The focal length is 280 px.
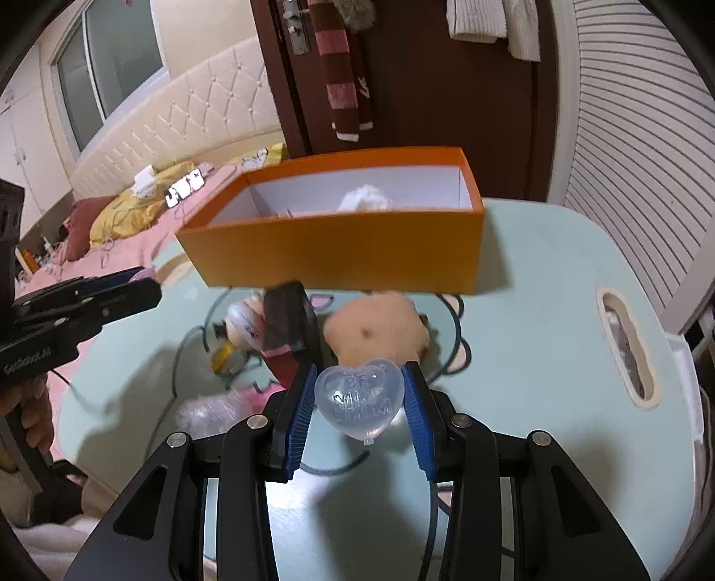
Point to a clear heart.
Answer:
[359, 397]

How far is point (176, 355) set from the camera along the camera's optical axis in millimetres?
191

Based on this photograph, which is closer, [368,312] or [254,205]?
[368,312]

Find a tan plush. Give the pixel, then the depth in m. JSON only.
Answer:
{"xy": [375, 330], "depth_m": 0.139}

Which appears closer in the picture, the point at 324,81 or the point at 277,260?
the point at 277,260

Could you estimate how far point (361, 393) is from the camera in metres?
0.11

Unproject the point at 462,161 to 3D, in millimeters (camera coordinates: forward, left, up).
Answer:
(205, -92, 119)

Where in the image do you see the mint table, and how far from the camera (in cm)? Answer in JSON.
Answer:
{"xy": [544, 322], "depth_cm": 15.4}

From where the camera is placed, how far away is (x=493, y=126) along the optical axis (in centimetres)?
56.7

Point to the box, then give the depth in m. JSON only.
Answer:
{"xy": [339, 250], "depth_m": 0.175}

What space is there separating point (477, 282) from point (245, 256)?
0.18 meters

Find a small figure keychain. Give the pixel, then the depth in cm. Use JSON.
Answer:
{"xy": [238, 323], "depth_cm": 15.8}

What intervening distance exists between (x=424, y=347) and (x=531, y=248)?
150 millimetres

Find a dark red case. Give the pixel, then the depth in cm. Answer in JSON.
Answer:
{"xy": [286, 326], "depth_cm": 14.0}

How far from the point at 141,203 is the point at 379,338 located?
0.95 metres

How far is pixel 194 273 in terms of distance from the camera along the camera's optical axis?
0.27m

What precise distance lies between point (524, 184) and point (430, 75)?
413mm

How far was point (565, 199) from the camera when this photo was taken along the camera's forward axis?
57.7 cm

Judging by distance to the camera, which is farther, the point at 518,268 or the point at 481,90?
the point at 481,90

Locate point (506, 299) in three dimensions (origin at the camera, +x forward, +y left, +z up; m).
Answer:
(0.175, -0.106, 0.000)

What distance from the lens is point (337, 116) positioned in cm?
57.5

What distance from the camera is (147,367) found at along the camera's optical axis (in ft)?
0.61

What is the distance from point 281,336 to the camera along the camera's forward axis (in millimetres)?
136
